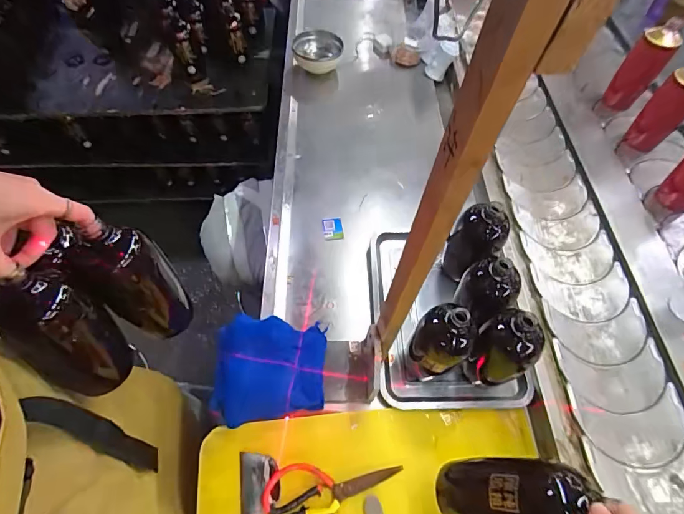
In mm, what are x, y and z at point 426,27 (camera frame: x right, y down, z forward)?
(260, -704, 1200)

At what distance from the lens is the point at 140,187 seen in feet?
5.092

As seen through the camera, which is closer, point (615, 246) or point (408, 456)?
point (408, 456)

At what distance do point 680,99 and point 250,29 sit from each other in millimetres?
1224

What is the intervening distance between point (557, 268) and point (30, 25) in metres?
1.693

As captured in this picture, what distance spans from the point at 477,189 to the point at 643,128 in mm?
422

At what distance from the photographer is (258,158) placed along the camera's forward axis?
1.410 meters

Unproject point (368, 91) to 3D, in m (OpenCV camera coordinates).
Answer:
(0.089, -0.558, 1.318)

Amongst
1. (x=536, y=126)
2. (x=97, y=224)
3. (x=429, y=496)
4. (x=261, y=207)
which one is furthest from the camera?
(x=261, y=207)

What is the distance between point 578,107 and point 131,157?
57.42 inches

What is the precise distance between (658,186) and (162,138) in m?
1.478

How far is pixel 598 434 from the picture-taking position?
614mm

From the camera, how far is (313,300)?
735 millimetres

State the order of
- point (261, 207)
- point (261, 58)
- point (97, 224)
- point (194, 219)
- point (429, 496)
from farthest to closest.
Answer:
point (194, 219)
point (261, 58)
point (261, 207)
point (429, 496)
point (97, 224)

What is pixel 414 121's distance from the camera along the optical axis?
136.9cm

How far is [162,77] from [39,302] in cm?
110.3

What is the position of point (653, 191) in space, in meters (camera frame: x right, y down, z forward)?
(0.703, -0.147, 0.881)

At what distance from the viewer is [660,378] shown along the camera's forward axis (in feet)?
2.131

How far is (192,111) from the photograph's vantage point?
123.1 centimetres

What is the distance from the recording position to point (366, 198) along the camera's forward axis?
87.1 cm

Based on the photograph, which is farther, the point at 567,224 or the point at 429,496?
the point at 567,224

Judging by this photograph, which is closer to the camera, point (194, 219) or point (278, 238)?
point (278, 238)

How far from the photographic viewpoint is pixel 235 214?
1145 millimetres
